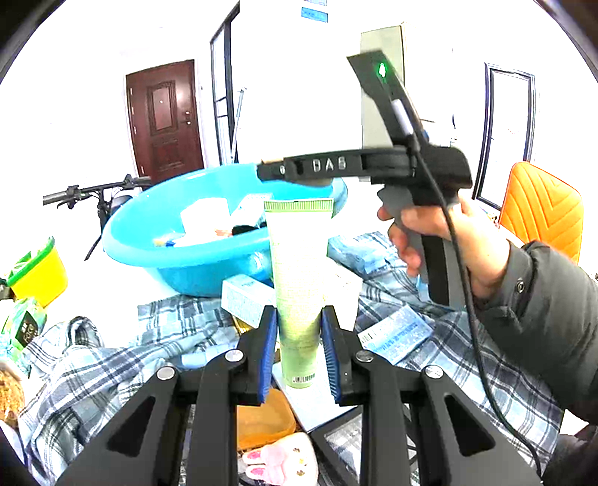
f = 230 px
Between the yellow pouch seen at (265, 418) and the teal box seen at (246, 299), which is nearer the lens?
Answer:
yellow pouch
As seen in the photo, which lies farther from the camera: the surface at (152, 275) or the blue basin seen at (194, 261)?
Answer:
surface at (152, 275)
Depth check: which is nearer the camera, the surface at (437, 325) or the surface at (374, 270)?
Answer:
surface at (437, 325)
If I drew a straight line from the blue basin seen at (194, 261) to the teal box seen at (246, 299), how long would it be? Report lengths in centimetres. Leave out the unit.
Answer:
5.0
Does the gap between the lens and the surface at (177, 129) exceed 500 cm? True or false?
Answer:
False
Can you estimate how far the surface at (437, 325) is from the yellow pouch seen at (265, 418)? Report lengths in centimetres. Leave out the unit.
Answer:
17.1
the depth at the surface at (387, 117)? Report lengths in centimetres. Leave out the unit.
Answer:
12.1
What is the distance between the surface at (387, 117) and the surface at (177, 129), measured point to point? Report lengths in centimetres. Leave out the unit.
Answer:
411.5
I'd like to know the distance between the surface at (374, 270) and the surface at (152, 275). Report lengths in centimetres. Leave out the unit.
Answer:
26.9
